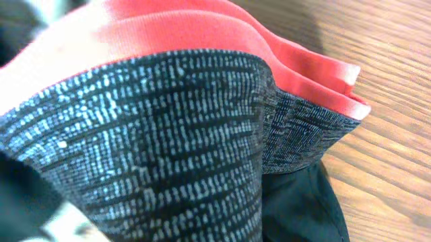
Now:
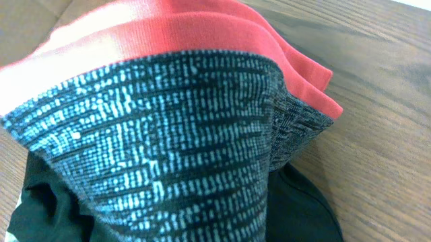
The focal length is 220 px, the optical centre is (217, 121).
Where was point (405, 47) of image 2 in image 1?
out of view
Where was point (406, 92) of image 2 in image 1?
out of view
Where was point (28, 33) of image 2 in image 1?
out of view
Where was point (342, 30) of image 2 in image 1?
out of view
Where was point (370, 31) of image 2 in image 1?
out of view
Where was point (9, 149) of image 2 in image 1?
out of view
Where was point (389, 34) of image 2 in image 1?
out of view
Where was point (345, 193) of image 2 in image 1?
hidden
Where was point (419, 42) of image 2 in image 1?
out of view
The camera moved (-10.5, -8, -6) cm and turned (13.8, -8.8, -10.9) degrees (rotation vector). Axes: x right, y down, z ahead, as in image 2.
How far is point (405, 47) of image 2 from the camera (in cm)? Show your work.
Same point in image 1: out of view, so can't triangulate
Depth ≈ 27.6 cm
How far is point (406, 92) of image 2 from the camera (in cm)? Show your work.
Same point in image 1: out of view, so can't triangulate
Depth ≈ 26.2 cm
